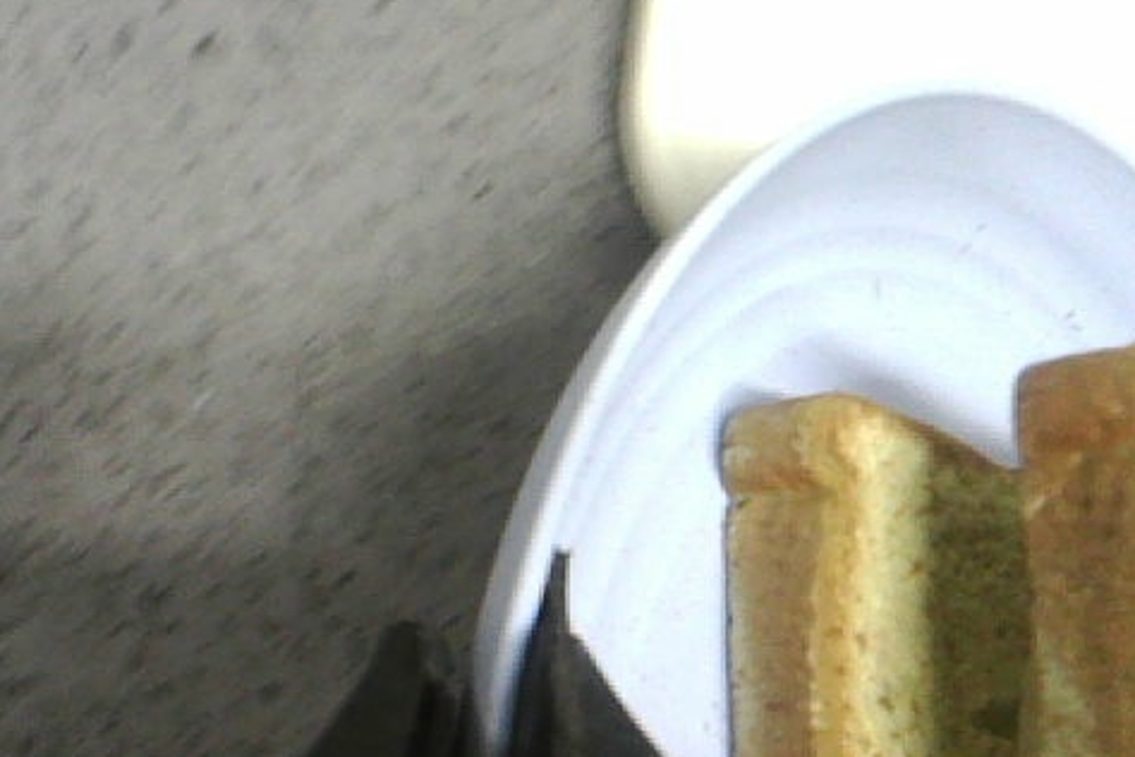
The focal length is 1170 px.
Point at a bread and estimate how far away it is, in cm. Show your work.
Location: (879, 607)
Edge pixels: (735, 719), (1017, 706)
Size in the image = √((1017 − 735)² + (719 − 706)²) = 282 px
Physical size ≈ 4.4 cm
Depth = focal length × physical size ÷ size in the image = 1170 × 4.4 ÷ 282 = 18.3 cm
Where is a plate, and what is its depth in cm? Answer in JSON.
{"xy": [932, 243], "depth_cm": 19.7}
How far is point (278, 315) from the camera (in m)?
0.18
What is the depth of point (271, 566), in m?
0.18
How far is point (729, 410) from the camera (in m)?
0.19
